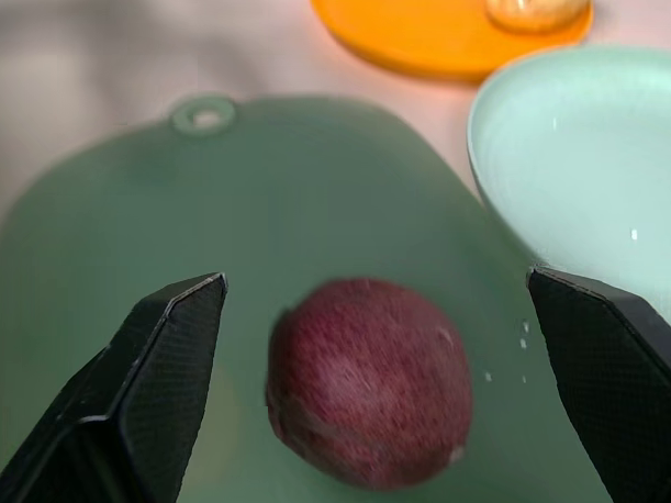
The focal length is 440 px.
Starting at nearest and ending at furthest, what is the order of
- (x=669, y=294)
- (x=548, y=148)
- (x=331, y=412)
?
(x=331, y=412), (x=669, y=294), (x=548, y=148)

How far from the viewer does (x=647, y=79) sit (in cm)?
26.1

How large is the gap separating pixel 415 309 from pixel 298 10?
280mm

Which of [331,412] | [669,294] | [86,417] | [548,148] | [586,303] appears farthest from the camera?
[548,148]

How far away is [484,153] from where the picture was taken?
8.91 inches

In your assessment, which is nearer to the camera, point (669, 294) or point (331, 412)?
point (331, 412)

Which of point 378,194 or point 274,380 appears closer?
point 274,380

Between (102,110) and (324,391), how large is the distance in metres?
0.23

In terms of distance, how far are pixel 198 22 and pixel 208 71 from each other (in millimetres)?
62

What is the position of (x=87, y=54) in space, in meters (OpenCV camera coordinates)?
(-0.162, -0.129, 0.278)

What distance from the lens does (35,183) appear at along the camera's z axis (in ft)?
0.70

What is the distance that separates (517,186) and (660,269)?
70 millimetres

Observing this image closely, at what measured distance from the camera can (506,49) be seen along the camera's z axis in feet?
0.92

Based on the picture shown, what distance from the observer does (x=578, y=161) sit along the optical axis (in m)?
0.23

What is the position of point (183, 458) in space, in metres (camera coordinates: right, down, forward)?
(-0.026, 0.035, 0.073)

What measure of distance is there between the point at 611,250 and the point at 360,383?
15.2 centimetres

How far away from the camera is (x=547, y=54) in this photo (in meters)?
0.27

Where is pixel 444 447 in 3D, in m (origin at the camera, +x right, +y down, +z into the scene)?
(0.026, 0.047, 0.104)

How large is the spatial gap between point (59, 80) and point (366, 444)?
283 mm

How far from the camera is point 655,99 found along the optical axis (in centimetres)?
25.5

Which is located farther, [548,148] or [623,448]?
[548,148]

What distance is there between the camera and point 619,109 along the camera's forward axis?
25.1 centimetres

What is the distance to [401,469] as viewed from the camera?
101 mm
